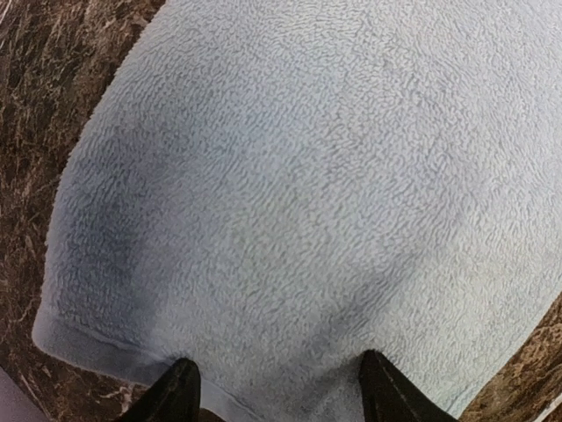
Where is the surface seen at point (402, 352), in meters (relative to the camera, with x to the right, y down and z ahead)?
(0.043, 0.047, 0.088)

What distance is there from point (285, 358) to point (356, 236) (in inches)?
1.87

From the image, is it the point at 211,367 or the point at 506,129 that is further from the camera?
the point at 211,367

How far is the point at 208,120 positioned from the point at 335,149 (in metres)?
0.038

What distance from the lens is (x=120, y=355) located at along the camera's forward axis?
0.318ft

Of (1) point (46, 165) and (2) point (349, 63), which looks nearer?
(2) point (349, 63)

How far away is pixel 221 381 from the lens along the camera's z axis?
9.8cm

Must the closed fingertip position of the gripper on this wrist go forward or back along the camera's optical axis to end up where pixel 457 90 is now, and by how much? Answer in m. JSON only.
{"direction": "back", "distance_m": 0.017}

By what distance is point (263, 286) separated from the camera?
0.090 metres

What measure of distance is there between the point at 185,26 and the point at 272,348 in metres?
0.110

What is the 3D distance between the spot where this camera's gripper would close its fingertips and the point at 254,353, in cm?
1.1

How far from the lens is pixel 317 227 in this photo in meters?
0.086

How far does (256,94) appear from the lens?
0.274 feet

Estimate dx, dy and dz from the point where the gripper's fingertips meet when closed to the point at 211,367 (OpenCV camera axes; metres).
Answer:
(-0.025, 0.002, 0.004)

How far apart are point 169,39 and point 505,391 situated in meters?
0.190

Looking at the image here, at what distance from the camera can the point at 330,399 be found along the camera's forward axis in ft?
0.312

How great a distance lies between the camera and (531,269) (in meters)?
0.077

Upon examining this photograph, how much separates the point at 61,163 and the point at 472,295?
0.162 m

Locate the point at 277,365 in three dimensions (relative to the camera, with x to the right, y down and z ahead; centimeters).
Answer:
(0.1, 5.3, 9.4)

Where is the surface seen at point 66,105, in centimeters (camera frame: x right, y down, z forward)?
(-8.6, -4.4, 9.9)

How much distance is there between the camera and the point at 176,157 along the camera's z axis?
0.089 metres

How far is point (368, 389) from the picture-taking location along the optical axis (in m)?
0.086

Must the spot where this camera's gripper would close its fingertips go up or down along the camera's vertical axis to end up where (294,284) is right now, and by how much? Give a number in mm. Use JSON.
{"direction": "up", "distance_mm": 32}

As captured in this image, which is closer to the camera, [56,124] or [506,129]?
[506,129]

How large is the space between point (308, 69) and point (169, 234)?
6.6 centimetres
